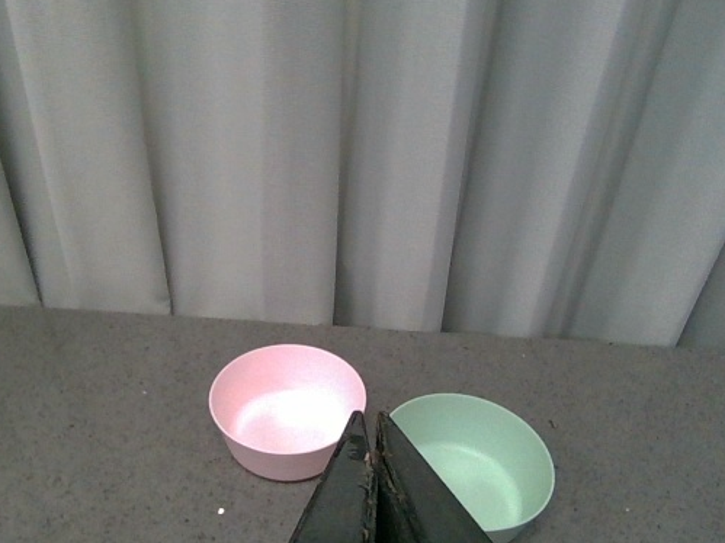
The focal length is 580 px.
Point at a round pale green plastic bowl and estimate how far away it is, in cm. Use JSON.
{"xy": [488, 456], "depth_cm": 43.5}
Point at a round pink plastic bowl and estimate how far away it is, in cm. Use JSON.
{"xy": [285, 399], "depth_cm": 49.5}
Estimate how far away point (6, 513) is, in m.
0.40
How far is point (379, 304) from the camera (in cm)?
60.3
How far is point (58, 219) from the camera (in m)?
0.55
